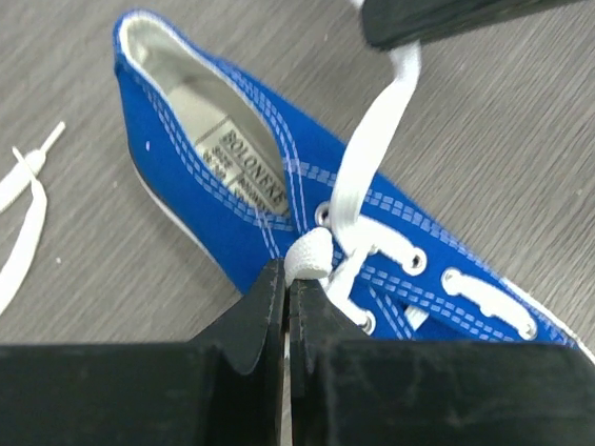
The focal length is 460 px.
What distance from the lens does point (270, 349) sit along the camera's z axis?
7.9cm

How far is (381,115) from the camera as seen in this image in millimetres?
138

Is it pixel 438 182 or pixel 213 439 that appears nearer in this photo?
pixel 213 439

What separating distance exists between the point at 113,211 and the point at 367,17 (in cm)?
15.1

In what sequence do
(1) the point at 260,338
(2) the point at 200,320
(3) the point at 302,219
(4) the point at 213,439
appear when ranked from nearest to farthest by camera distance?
1. (4) the point at 213,439
2. (1) the point at 260,338
3. (3) the point at 302,219
4. (2) the point at 200,320

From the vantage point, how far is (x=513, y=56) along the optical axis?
23.5 centimetres

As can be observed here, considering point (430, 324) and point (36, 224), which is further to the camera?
point (36, 224)

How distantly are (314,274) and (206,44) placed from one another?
6.29 inches

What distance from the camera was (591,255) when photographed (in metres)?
0.22

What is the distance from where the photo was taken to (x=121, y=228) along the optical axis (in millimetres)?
217

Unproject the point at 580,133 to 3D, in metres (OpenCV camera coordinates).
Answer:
(0.142, -0.045, 0.227)

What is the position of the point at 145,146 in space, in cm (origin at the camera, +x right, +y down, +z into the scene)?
(-5.7, -2.9, 17.0)

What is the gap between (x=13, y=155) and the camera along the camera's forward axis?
0.22m

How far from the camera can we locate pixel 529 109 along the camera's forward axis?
230mm

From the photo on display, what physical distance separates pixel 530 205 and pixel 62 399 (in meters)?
0.23

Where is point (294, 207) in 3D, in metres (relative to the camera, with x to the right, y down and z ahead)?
(-0.001, -0.006, 0.168)

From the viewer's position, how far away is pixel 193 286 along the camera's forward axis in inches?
8.36

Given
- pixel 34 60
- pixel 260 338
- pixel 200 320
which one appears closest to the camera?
pixel 260 338

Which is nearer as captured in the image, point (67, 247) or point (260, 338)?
point (260, 338)

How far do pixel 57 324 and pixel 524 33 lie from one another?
27.5cm

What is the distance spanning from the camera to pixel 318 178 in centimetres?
16.6

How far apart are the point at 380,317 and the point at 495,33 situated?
0.17 m

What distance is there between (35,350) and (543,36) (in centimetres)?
27.4
